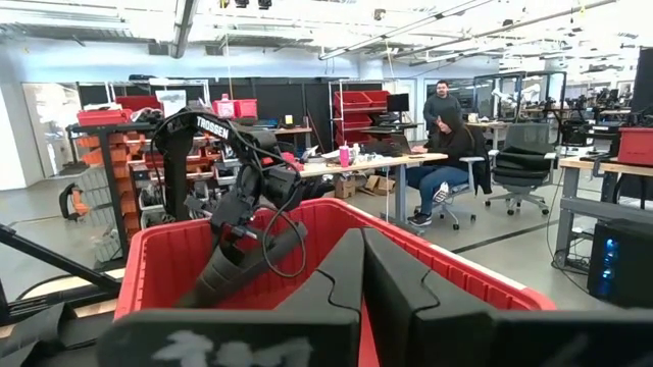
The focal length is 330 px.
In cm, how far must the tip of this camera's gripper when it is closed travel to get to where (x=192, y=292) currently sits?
64.9

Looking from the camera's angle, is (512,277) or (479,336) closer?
(479,336)

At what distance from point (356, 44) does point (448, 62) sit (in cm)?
174.1

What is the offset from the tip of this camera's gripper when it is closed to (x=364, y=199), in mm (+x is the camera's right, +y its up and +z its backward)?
(497, -165, -4427)

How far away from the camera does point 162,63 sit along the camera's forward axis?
537.1 centimetres

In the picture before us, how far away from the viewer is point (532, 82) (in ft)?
18.43

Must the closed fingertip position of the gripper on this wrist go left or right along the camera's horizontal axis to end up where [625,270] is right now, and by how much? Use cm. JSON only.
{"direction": "right", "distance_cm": 180.4}

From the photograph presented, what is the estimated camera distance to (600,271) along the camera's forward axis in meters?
2.12

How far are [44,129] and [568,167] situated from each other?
6933mm

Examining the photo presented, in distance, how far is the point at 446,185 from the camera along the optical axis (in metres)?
3.33

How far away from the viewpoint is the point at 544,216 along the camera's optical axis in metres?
3.62

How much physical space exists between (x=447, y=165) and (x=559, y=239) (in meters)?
1.19

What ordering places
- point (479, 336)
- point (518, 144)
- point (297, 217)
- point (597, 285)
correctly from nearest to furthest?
point (479, 336)
point (297, 217)
point (597, 285)
point (518, 144)

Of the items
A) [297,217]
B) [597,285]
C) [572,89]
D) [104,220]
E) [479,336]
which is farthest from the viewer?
[572,89]

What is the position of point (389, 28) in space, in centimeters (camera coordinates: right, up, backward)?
(101.4, 260.1, -541.3)

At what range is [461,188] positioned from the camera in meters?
3.42

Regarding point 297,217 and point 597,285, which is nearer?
point 297,217

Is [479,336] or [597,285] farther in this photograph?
[597,285]

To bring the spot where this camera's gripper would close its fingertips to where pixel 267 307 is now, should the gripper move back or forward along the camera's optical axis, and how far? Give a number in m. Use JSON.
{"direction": "forward", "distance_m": 0.562}

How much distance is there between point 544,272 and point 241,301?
8.562 ft

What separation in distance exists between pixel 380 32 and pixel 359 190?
8.876 ft

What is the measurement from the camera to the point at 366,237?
0.10 m

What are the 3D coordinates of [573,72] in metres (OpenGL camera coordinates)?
(4.179, 1.921, -5.548)

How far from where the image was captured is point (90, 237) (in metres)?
3.41

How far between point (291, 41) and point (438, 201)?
12.177ft

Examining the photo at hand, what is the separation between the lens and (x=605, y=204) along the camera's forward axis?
2.24 m

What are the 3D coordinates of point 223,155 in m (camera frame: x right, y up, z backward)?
(-0.760, 0.224, -2.421)
